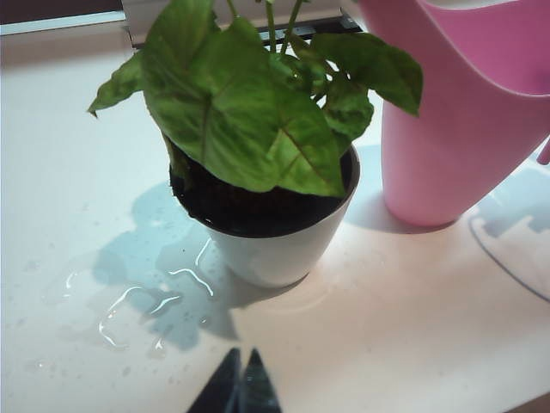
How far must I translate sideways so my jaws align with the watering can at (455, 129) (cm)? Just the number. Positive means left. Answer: -13.4
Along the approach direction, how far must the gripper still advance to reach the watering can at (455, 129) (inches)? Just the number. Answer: 8.4
